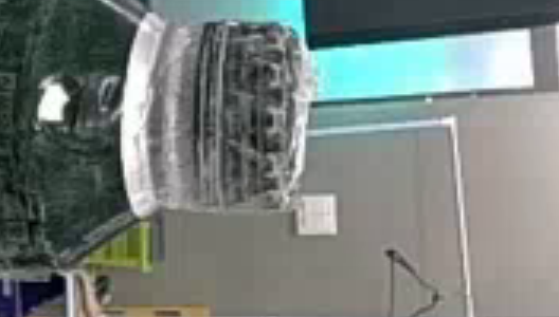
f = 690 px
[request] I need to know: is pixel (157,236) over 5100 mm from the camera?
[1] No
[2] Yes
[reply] [1] No
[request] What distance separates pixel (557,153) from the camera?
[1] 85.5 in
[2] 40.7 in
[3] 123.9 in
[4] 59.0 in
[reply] [1] 85.5 in
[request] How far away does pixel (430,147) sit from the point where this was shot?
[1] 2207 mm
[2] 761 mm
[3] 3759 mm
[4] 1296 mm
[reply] [1] 2207 mm
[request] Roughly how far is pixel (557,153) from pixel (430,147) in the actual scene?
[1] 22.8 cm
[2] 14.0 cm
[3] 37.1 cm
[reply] [3] 37.1 cm
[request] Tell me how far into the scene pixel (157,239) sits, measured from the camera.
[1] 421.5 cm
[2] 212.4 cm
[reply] [2] 212.4 cm
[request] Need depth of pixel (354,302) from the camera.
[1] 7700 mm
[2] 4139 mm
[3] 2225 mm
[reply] [3] 2225 mm
